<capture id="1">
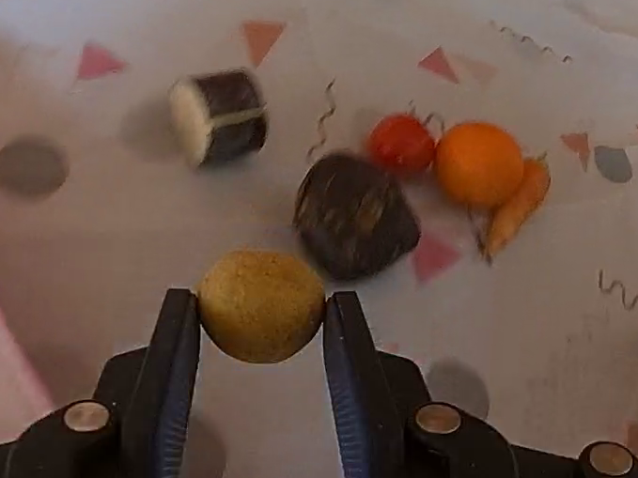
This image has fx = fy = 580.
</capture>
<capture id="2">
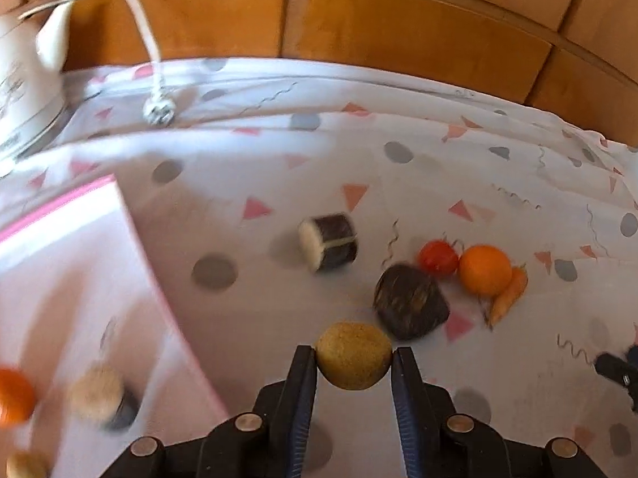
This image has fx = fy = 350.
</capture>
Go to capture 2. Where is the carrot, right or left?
right
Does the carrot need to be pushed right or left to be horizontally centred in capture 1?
left
